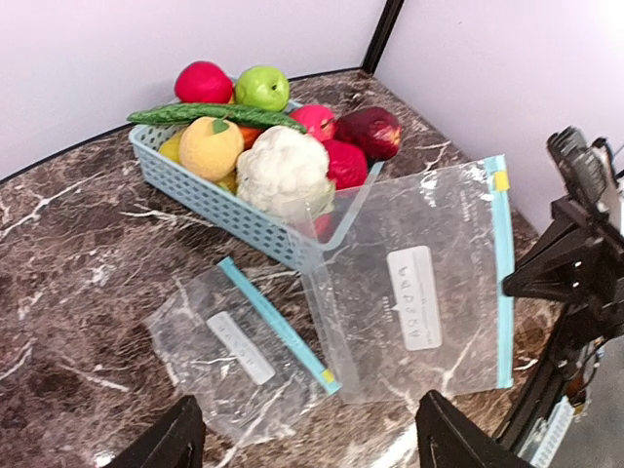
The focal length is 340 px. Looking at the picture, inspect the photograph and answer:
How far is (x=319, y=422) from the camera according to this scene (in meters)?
0.32

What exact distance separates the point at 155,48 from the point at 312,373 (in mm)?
525

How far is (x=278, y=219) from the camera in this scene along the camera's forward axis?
35.2 centimetres

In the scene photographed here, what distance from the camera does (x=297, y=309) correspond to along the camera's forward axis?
15.31 inches

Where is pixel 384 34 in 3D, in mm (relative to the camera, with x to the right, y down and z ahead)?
(208, -515, 737)

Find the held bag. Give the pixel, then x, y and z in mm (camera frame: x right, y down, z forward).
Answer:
(419, 293), at (93, 47, 254)

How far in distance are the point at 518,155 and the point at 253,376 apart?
27.00 inches

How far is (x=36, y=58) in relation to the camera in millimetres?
317

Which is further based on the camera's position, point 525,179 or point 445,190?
point 525,179

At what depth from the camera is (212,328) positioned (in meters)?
0.33

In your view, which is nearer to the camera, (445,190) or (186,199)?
(445,190)

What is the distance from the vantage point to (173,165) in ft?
1.18

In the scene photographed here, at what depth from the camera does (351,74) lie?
29.38 inches

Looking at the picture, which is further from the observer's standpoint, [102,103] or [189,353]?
[102,103]

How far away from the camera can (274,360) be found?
347mm

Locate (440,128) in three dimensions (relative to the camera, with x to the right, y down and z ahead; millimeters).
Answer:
(340, -267, 759)

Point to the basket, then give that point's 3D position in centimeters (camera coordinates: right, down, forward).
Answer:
(196, 190), at (-12.8, -5.3, 38.3)

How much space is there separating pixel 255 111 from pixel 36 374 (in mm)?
406

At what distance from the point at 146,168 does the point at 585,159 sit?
46.3 cm
